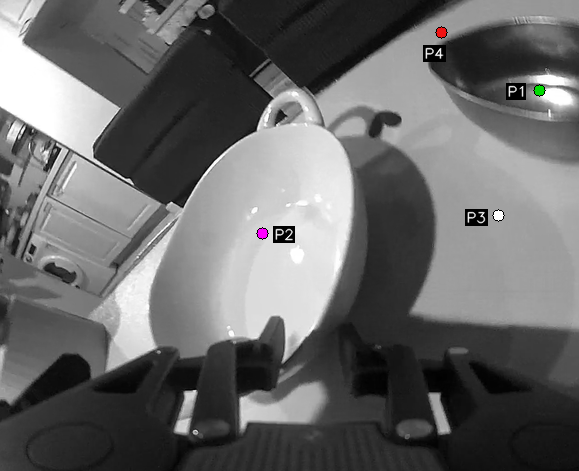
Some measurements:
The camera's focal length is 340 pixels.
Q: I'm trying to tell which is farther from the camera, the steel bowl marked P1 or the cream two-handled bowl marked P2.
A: cream two-handled bowl
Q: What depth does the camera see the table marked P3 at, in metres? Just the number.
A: 0.163
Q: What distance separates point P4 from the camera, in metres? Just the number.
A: 0.255
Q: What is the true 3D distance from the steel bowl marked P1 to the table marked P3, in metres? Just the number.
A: 0.097
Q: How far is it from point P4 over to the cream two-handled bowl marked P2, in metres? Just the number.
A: 0.246
